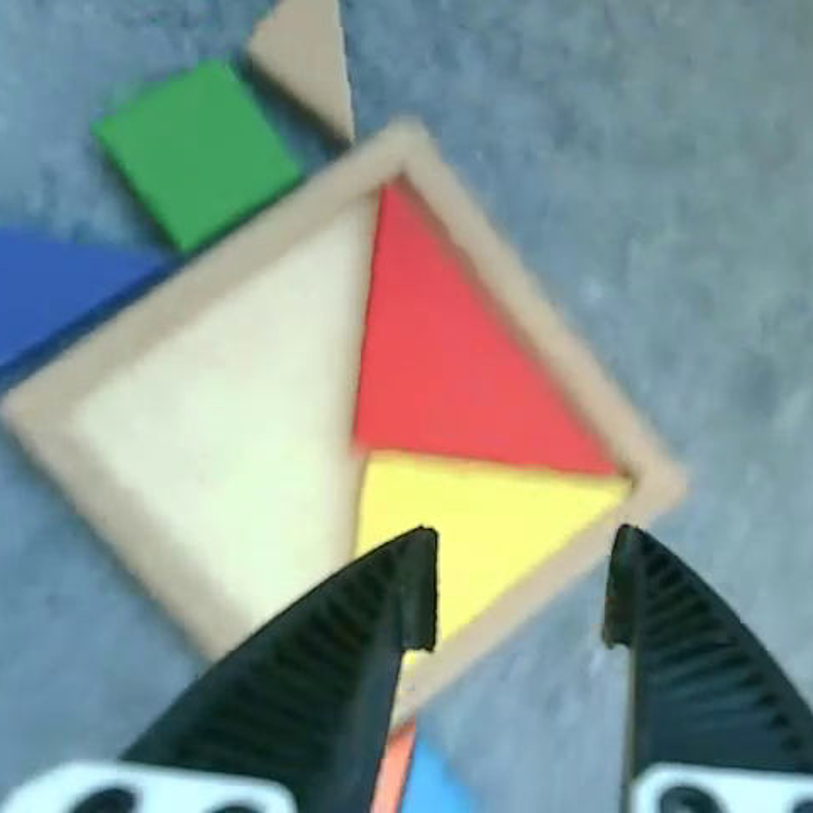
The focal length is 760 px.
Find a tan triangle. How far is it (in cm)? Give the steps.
Pixel: (297, 46)
Endpoints: (269, 76), (347, 66)
Size in the image = sqrt((347 - 269)^2 + (76 - 66)^2) = 79 px
Physical size ≈ 1.8 cm
Distance = focal length * physical size / size in the image = 760 * 1.8 / 79 = 17.3 cm
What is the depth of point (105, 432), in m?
0.184
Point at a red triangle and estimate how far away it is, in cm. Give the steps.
Pixel: (453, 388)
Endpoints: (356, 439), (505, 325)
Size in the image = sqrt((505 - 356)^2 + (439 - 325)^2) = 188 px
Physical size ≈ 4.6 cm
Distance = focal length * physical size / size in the image = 760 * 4.6 / 188 = 18.6 cm
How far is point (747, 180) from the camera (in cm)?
21.2
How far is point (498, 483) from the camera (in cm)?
19.2
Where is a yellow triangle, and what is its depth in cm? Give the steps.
Pixel: (500, 517)
Endpoints: (481, 609), (498, 465)
Size in the image = sqrt((498 - 481)^2 + (609 - 465)^2) = 145 px
Physical size ≈ 3.7 cm
Distance = focal length * physical size / size in the image = 760 * 3.7 / 145 = 19.4 cm
